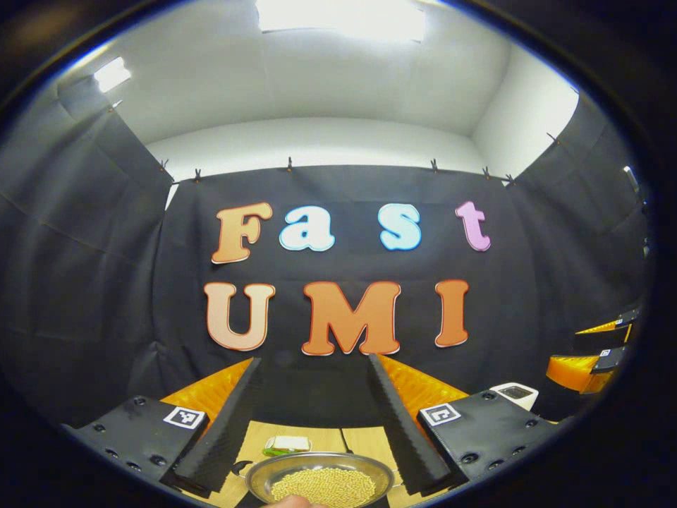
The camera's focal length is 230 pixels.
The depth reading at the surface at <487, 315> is 29.8 inches.
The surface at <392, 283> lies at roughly 31.7 inches from the camera.
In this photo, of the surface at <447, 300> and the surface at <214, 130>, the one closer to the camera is the surface at <447, 300>.
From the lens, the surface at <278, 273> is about 32.8 inches away.
